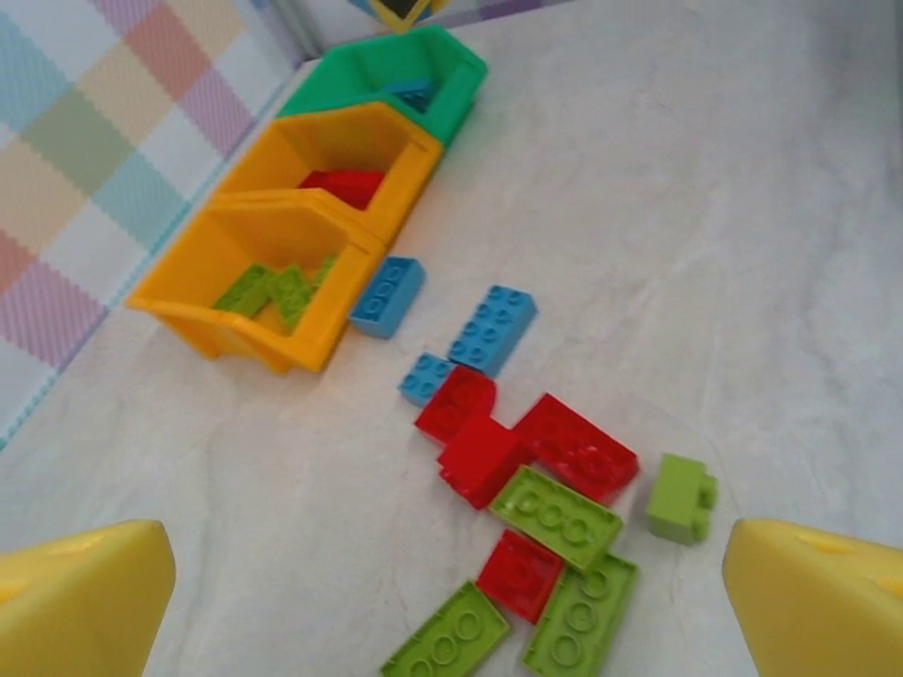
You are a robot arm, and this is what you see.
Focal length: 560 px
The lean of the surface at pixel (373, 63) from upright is 5 degrees.
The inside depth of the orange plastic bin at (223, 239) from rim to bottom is 7.5 centimeters.
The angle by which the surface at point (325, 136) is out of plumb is 2 degrees.
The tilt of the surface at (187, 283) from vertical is 5 degrees.
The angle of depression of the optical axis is 47 degrees.
